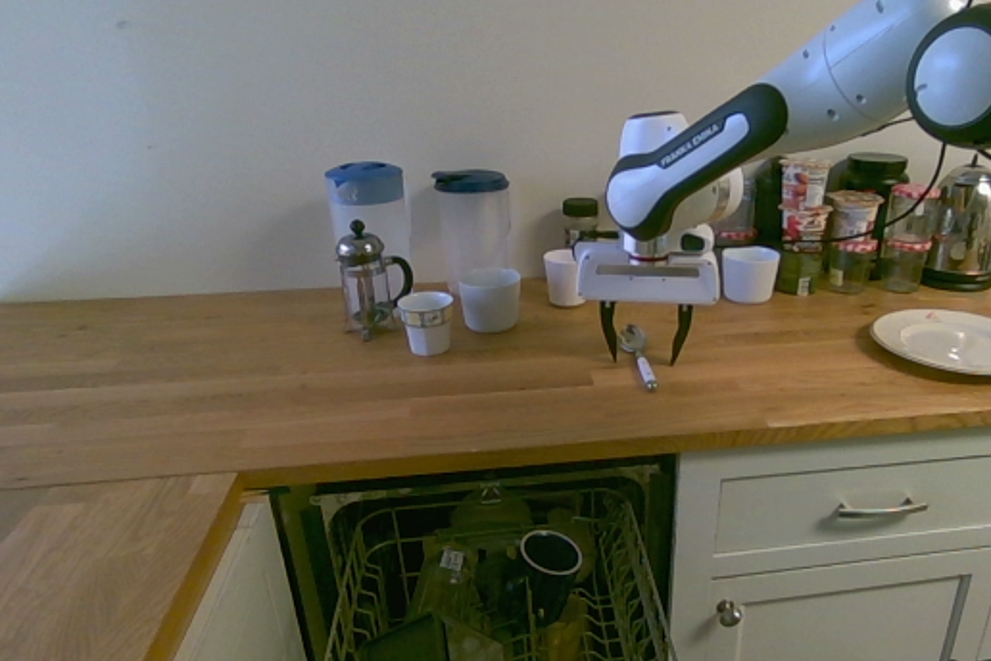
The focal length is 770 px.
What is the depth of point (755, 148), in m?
0.758
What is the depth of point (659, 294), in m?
1.065
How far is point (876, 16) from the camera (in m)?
0.665
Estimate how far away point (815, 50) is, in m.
0.720
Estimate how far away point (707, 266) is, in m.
1.030
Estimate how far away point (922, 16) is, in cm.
63.7
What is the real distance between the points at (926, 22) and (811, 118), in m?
0.127
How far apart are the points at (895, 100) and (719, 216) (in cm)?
27.3
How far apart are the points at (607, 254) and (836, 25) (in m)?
0.429
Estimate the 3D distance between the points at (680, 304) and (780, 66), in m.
0.390
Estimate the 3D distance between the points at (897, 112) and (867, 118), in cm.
2.7
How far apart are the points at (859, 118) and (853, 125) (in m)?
0.012
